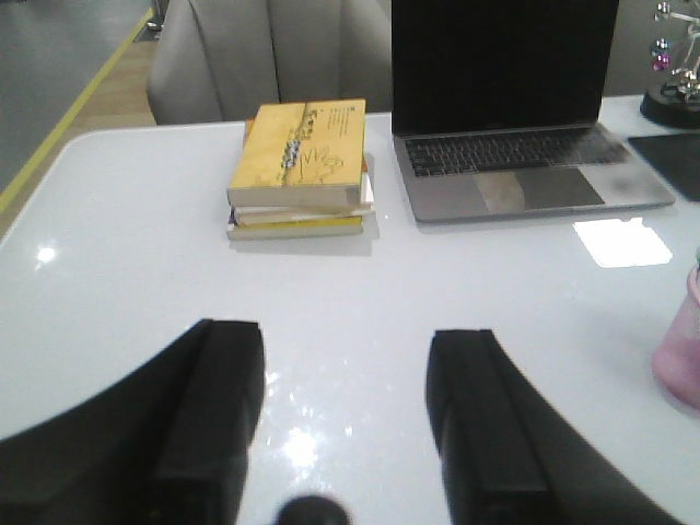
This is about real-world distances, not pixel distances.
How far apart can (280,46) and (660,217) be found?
0.745 meters

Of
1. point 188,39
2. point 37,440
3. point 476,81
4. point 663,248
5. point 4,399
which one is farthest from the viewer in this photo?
point 188,39

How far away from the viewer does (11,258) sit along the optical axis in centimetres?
59.3

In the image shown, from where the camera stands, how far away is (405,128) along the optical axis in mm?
761

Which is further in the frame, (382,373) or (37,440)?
(382,373)

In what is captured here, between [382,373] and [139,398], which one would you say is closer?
[139,398]

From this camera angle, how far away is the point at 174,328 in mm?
506

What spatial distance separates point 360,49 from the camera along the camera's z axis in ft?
3.348

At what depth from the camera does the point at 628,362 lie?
45.9 cm

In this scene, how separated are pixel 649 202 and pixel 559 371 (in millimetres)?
282

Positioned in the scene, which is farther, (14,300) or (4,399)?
(14,300)

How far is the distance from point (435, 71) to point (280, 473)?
544 mm

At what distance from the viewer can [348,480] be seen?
1.266 feet

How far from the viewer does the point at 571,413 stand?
42.4cm

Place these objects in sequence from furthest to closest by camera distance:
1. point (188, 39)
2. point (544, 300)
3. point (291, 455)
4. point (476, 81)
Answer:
1. point (188, 39)
2. point (476, 81)
3. point (544, 300)
4. point (291, 455)

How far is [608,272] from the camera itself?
1.789 ft

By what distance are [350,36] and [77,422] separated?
1033mm

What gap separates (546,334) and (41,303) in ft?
1.599

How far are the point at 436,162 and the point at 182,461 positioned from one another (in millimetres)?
656

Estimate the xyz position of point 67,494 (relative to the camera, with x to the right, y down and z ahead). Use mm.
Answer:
(-32, 29, 61)

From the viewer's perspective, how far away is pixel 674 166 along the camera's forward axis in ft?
2.267

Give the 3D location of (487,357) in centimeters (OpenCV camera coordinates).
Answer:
(2.6, 2.3, 10.2)

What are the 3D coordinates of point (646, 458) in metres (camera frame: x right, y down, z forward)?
(0.215, 0.160, 0.393)
